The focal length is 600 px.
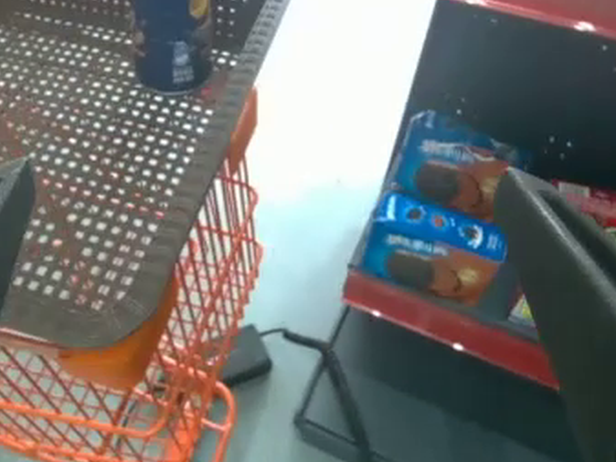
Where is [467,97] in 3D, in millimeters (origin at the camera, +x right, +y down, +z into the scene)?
(189, -162, 764)

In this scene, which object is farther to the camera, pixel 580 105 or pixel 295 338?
pixel 295 338

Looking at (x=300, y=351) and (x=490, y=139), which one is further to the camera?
(x=300, y=351)

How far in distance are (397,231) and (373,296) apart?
0.104m

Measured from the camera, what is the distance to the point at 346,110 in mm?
1649

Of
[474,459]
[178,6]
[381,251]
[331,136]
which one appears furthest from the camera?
[331,136]

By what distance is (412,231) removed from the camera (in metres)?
0.675

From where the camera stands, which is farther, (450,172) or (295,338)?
(295,338)

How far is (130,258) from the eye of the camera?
0.369 metres

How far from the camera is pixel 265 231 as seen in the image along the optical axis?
1.388 m

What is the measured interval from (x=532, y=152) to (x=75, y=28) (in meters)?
0.539

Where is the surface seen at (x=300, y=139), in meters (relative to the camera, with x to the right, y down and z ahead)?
(-0.022, -0.236, 1.575)

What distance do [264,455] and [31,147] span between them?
31.65 inches

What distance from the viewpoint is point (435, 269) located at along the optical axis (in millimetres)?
694

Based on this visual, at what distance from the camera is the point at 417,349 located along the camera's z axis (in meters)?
1.145

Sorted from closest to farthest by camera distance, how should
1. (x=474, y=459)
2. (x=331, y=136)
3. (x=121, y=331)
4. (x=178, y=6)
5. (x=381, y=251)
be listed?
1. (x=121, y=331)
2. (x=178, y=6)
3. (x=381, y=251)
4. (x=474, y=459)
5. (x=331, y=136)

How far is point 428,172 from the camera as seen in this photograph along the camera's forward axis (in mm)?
772

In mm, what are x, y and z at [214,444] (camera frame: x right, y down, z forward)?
(-159, 364, 1018)

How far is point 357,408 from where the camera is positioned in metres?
1.049

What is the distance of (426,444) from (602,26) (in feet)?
2.611

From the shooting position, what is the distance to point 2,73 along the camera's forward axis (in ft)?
1.528

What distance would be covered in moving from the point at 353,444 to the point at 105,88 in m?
0.773

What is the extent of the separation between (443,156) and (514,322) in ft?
0.677
